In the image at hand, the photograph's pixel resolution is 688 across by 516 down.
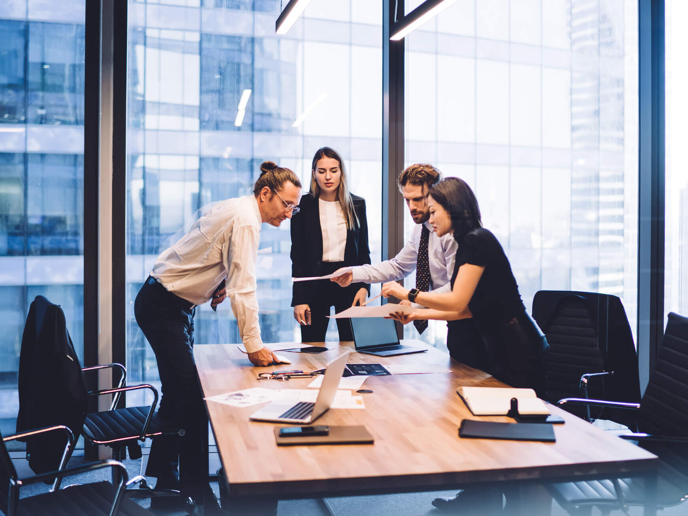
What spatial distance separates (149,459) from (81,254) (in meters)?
1.47

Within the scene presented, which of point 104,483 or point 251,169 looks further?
point 251,169

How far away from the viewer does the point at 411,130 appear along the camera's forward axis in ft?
13.1

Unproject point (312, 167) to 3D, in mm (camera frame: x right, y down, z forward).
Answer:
(-190, -540, 3405)

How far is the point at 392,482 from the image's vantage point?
4.31 feet

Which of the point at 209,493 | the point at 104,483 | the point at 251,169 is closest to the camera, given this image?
the point at 104,483

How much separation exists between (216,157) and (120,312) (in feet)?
3.86

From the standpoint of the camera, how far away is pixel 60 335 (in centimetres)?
217

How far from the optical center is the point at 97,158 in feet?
11.7

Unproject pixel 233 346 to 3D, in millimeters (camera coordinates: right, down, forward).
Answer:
(-580, 468, 2999)

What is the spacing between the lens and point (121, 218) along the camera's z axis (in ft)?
11.9

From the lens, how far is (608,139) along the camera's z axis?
3840mm

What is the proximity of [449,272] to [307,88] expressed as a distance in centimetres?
175

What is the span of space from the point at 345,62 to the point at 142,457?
2.86m

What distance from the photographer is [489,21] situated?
3.98 m

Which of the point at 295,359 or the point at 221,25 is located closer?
the point at 295,359

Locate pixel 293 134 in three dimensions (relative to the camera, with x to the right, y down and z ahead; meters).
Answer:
(-0.34, -0.83, 3.83)

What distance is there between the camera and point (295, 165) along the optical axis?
3.85 meters

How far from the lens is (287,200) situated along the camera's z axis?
264cm

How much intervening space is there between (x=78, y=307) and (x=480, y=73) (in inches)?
124

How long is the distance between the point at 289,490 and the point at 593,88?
11.8 ft

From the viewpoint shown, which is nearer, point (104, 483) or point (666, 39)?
point (104, 483)

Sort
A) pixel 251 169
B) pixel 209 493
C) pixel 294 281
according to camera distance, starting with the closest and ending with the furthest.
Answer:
pixel 209 493
pixel 294 281
pixel 251 169
